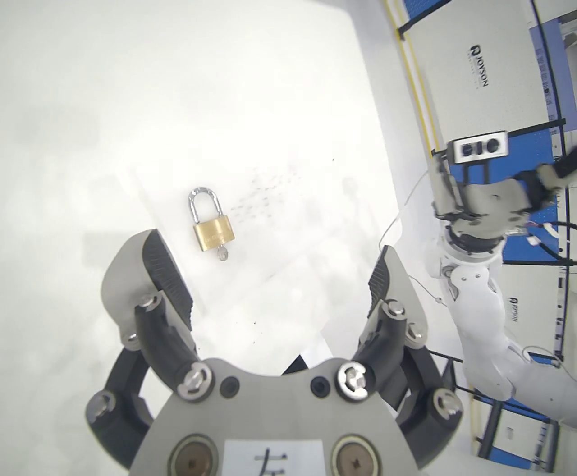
What depth does the camera see pixel [431, 34] at? Report lengths in inches.
77.0
How far off is pixel [213, 6] from pixel [471, 317]? Report lengths in inches.
24.8
Please report the distance between the lens and pixel [230, 253]. Report lengths in inches.
11.5
How far back from the lens is pixel [131, 55]? Report lengths in inches.
8.7
Which object, pixel [389, 299] or pixel [471, 317], has more distance to the camera?
pixel [471, 317]
Between pixel [214, 363] and pixel [213, 6], what's closest to the camera?
pixel [214, 363]
